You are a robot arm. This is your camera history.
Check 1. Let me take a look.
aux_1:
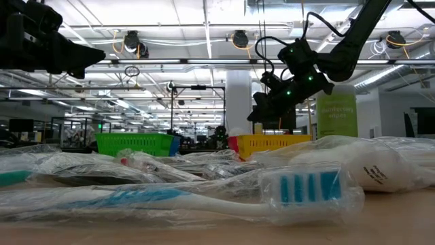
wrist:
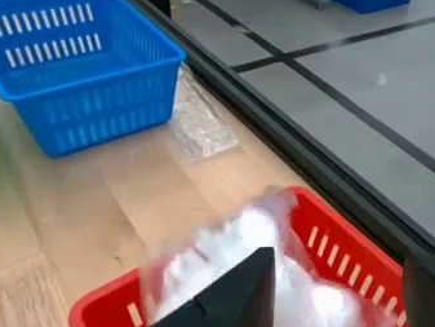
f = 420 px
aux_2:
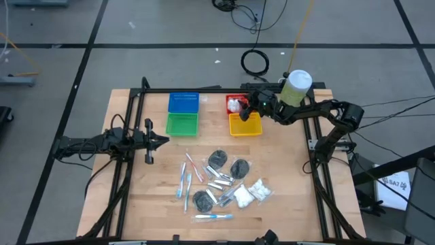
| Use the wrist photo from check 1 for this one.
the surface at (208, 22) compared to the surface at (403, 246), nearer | the surface at (403, 246) |
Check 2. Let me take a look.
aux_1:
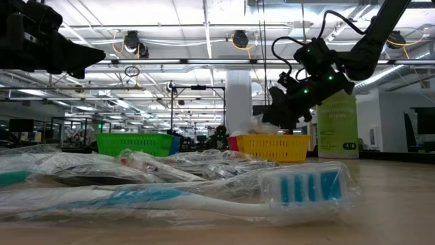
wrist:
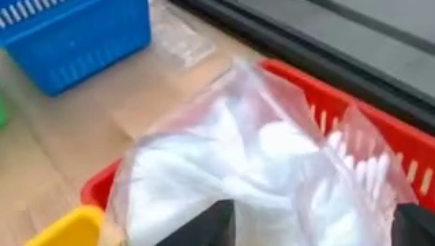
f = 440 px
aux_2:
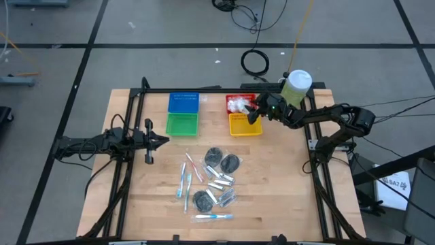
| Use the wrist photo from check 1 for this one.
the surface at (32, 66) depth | 39 cm |
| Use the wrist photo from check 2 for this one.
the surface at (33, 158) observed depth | 29 cm |
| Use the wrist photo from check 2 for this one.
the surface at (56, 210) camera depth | 26 cm |
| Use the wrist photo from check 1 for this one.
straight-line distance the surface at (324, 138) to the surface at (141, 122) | 147 cm |
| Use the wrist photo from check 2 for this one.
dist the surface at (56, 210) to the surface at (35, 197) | 2 cm |
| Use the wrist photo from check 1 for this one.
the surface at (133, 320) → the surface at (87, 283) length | 7 cm |
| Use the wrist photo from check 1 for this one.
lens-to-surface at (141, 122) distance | 32 cm |
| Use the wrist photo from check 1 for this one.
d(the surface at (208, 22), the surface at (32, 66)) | 230 cm |
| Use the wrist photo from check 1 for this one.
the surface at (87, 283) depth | 23 cm |
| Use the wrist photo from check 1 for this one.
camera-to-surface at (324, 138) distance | 170 cm |
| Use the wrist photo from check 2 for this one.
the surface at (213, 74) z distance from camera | 32 cm |
